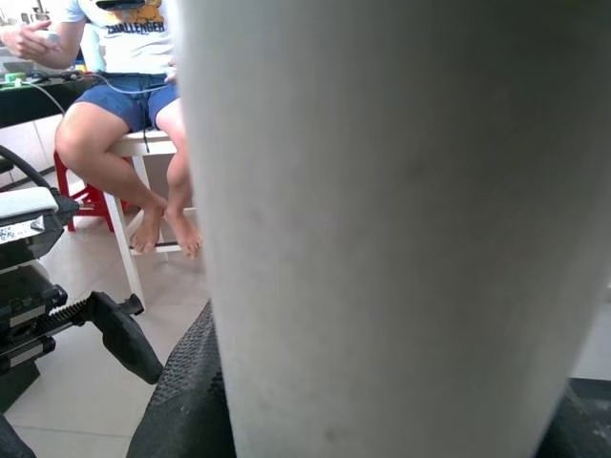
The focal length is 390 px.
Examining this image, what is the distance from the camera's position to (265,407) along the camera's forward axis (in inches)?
2.56

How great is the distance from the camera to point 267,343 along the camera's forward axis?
0.199 feet

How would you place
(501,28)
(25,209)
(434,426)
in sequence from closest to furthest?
1. (501,28)
2. (434,426)
3. (25,209)

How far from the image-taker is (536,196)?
0.161 ft

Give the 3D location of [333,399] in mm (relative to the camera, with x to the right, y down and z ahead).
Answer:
(5, 28, 62)

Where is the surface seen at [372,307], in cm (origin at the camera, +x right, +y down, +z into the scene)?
(1.0, 1.2, 5.4)

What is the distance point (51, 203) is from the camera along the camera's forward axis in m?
0.17

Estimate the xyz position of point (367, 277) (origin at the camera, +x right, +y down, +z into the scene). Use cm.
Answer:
(0.9, 0.7, 5.3)

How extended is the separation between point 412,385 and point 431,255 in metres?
0.02

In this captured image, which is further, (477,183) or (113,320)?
(113,320)

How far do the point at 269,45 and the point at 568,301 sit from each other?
0.05 meters

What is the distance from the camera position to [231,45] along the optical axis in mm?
49

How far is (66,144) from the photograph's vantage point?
1.10 meters

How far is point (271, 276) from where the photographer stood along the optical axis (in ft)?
0.18

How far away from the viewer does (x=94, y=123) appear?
1.15m

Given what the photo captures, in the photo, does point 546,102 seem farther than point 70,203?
No

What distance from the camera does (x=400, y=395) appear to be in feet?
0.20

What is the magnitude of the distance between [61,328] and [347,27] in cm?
24.0

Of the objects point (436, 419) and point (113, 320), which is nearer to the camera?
point (436, 419)

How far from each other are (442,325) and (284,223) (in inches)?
1.04

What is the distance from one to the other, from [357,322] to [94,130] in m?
1.29

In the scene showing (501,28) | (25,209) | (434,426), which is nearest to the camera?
(501,28)
